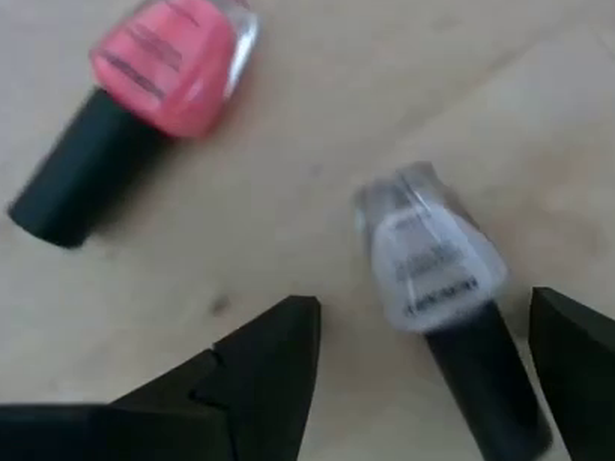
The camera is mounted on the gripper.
Q1. You're trying to reach the bottle near [169, 59]. Move left or right?
A1. left

Q2. From the camera, how far is the bottle near [169, 59]? Report lengths in mm.
A2. 92

